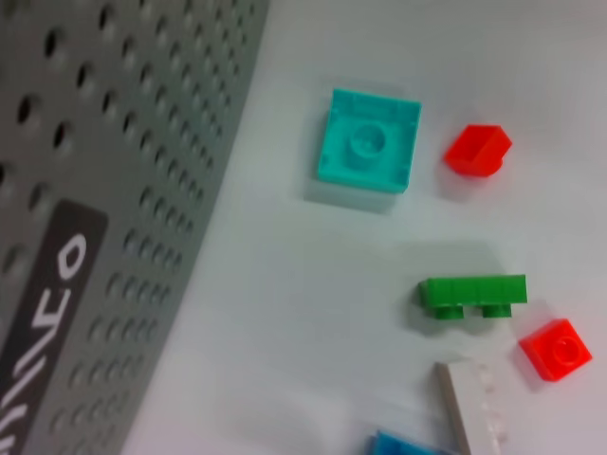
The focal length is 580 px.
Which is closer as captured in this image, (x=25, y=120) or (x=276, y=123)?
(x=25, y=120)

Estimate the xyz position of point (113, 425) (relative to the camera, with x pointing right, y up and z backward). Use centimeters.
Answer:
(-5.1, -5.4, -16.2)

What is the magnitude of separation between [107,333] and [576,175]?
0.168 meters

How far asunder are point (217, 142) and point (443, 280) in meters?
0.085

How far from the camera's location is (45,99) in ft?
0.267

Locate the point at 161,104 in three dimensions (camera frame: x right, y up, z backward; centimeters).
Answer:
(-2.9, 2.8, -12.6)

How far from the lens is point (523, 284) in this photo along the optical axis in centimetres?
19.0

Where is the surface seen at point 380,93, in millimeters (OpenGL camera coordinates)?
(31, 52, -217)

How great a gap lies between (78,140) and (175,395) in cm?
12.8

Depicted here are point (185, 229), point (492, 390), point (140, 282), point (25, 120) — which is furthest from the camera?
point (492, 390)

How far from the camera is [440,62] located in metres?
0.218

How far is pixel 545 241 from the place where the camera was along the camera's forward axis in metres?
0.206

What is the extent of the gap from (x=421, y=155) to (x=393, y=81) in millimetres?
31

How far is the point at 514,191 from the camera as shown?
0.209m

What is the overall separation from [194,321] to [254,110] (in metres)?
0.081

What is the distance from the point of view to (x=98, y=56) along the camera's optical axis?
3.65 inches

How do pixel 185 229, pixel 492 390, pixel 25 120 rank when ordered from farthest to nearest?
pixel 492 390
pixel 185 229
pixel 25 120

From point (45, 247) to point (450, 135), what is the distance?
0.520 feet

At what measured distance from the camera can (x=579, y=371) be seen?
19.8 centimetres

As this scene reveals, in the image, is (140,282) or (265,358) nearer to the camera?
(140,282)

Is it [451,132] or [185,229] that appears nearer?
[185,229]

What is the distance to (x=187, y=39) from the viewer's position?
0.129 metres

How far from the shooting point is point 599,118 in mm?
212
